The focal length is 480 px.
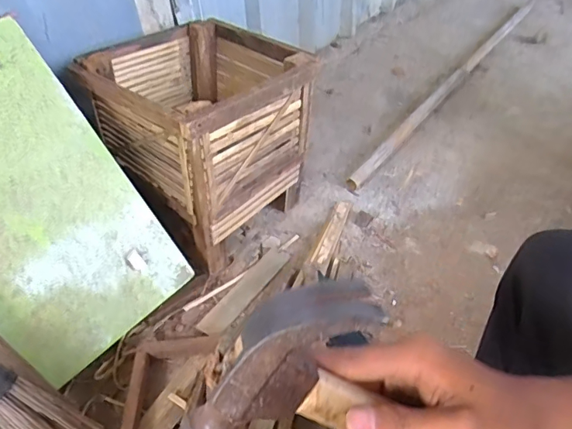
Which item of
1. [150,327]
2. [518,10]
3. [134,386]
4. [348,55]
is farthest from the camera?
[518,10]

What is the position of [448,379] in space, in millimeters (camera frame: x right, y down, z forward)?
(89, 90, 264)

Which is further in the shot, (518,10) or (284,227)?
(518,10)

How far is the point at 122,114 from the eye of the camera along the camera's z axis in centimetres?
93.9

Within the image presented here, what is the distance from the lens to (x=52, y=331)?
0.821 metres

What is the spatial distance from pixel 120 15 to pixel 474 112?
1012 millimetres

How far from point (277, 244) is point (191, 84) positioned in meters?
0.444

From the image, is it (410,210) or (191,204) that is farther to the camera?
(410,210)

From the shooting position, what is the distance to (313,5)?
4.954 feet

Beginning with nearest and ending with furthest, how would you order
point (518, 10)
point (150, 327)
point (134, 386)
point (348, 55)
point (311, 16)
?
point (134, 386) → point (150, 327) → point (311, 16) → point (348, 55) → point (518, 10)

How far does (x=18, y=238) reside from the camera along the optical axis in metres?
0.800

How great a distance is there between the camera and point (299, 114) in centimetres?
102.7

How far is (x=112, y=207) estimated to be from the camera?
89.1cm

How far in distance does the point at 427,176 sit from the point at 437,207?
0.153 meters

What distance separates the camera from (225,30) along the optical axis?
1.078m

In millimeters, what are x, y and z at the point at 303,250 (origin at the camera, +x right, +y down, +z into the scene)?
(40, 83, 1111)

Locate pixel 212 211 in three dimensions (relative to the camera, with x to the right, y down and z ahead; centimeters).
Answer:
(-14.5, -0.5, 95.9)

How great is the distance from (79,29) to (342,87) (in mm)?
801

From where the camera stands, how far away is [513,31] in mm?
1914

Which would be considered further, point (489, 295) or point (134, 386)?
point (489, 295)

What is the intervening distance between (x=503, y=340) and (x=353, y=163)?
33.45 inches

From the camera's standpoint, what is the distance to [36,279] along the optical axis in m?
0.814

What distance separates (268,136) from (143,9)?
431 millimetres
